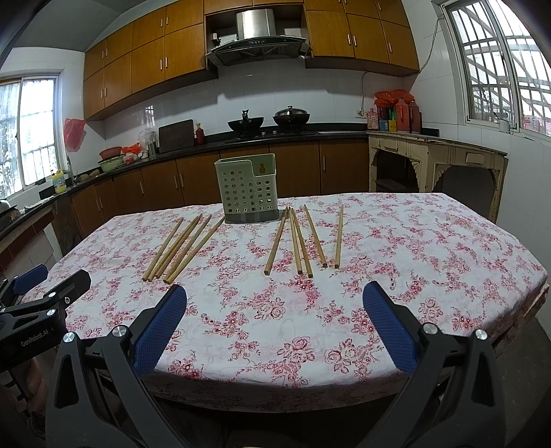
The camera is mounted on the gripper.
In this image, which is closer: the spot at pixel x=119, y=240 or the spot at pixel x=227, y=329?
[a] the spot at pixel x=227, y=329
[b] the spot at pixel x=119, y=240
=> [a] the spot at pixel x=227, y=329
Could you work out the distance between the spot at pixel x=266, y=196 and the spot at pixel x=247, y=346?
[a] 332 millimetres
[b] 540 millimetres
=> [a] 332 millimetres
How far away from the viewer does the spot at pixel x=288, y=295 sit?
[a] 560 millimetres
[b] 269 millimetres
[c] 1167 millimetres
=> [b] 269 millimetres
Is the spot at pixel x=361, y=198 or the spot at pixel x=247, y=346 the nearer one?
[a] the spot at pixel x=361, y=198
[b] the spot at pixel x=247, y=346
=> [b] the spot at pixel x=247, y=346
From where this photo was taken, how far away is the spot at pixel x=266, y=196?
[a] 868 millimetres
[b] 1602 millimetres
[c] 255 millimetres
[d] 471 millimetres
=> [d] 471 millimetres
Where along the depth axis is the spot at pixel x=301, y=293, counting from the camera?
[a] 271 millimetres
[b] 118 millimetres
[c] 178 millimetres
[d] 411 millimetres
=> [a] 271 millimetres
